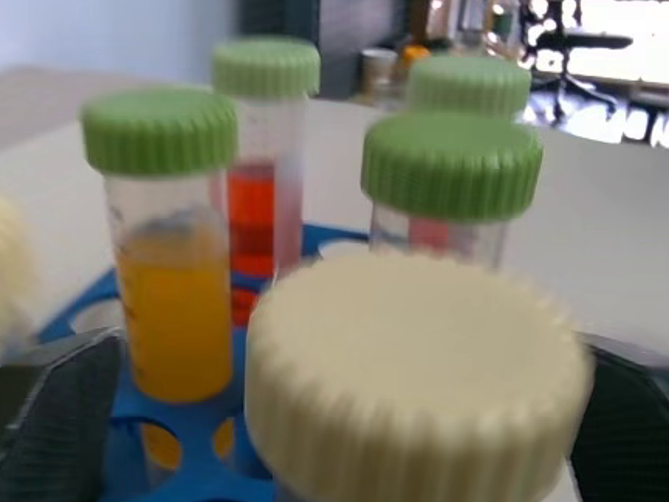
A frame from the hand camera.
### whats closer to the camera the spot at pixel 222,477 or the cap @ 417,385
It's the cap @ 417,385.

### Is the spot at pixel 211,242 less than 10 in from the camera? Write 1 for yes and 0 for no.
1

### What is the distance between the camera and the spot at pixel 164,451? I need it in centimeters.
Approximately 15.3 cm.

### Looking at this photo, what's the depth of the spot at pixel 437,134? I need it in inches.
The camera is 5.2 in from the spot at pixel 437,134.

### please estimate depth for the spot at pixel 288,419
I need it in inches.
Close to 2.4 in.

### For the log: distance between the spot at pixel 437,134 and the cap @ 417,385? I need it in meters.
Approximately 0.081 m.

